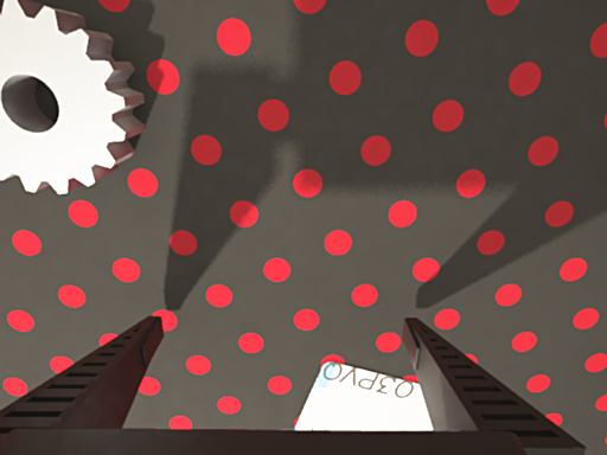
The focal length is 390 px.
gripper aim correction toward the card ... Right by 4 cm, then down by 5 cm
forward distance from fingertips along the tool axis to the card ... 1 cm
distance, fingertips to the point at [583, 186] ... 13 cm
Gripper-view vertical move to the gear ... Up
